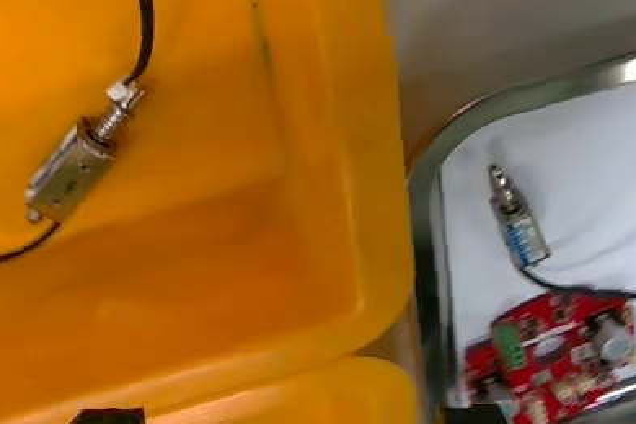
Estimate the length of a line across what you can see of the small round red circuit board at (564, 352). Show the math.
Actual span ~ 8.8 cm
Endpoints: (471, 394), (633, 322)
Apparent span = sqrt((633 - 471)**2 + (394 - 322)**2) = 177 px
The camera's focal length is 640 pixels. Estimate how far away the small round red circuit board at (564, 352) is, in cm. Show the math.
Distance = focal length * actual span / apparent span = 640 * 8.8 / 177 = 31.8 cm
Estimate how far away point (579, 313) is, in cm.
30.9
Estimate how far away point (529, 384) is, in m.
0.322
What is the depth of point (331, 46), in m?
0.135
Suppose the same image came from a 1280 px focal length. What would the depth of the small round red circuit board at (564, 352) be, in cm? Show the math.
Distance = focal length * actual span / apparent span = 1280 * 8.8 / 177 = 63.6 cm
